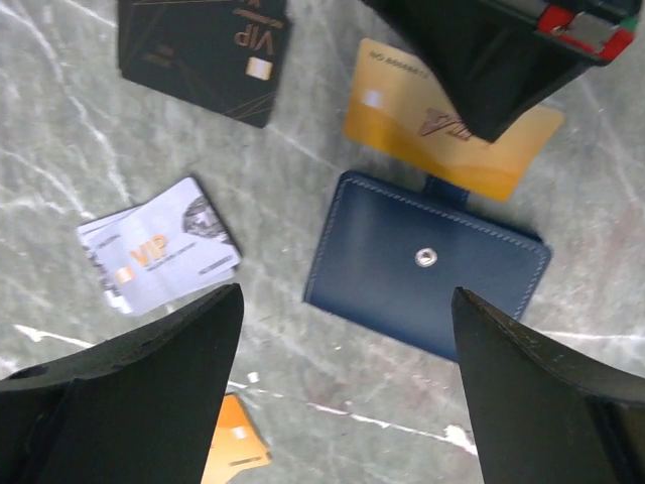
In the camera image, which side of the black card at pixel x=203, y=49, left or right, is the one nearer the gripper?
right
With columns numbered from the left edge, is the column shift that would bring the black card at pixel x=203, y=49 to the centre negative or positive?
positive
